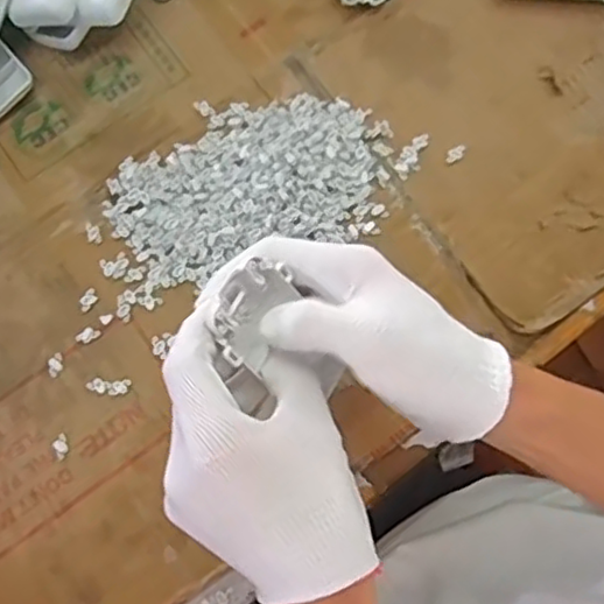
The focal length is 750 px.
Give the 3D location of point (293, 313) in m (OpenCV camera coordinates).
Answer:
(-0.004, 0.005, 0.338)

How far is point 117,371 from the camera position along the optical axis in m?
0.438

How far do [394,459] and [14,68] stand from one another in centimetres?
33.2

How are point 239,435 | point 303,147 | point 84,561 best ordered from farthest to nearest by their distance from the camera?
point 303,147 > point 84,561 > point 239,435

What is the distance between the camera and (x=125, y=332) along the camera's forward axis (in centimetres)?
44.4

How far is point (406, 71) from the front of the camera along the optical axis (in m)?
0.493

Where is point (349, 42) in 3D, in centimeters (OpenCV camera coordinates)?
(3.0, -16.7, 49.3)

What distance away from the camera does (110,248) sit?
452mm

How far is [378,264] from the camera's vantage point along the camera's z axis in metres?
0.356

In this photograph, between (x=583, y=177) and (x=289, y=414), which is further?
(x=583, y=177)

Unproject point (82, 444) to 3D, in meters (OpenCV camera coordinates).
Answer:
(-0.129, 0.084, 0.431)

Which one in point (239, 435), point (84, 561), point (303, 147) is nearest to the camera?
point (239, 435)

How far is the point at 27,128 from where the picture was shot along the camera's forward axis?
464mm

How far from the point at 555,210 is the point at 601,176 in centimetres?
3.9

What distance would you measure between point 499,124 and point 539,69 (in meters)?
0.047

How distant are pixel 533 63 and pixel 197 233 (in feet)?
0.802

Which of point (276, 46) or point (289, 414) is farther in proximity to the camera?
point (276, 46)

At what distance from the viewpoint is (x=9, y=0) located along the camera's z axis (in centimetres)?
44.2

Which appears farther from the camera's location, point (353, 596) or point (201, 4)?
point (201, 4)

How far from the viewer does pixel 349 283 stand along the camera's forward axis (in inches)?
13.57

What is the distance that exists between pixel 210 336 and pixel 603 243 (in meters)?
0.271

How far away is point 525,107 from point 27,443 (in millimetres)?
372

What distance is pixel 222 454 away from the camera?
311 mm
